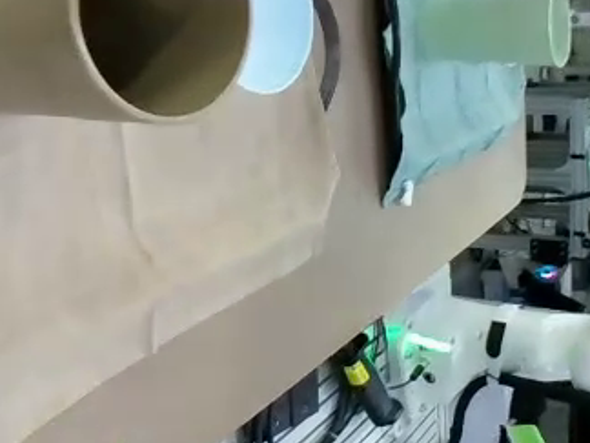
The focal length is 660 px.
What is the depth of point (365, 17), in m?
0.634
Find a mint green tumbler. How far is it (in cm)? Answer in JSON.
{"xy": [505, 24], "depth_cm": 66.4}
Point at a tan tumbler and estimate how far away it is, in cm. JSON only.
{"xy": [121, 20], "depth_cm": 28.0}
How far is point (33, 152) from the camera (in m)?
0.337
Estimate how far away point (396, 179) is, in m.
0.695
